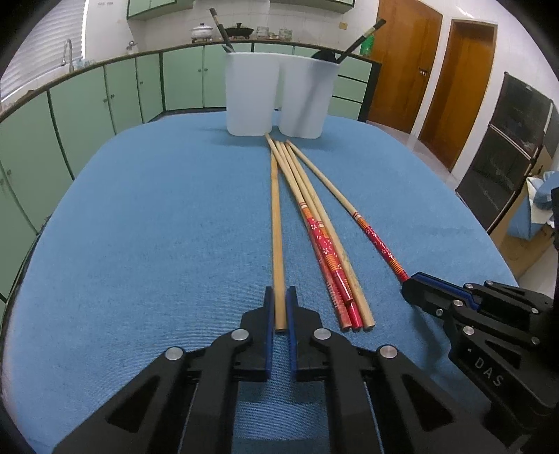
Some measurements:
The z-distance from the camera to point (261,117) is 255 mm.
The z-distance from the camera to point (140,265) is 130 mm.
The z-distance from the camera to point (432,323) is 123 mm.
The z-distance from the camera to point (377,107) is 2082 mm.
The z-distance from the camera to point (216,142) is 258 mm.
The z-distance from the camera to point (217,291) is 128 mm.
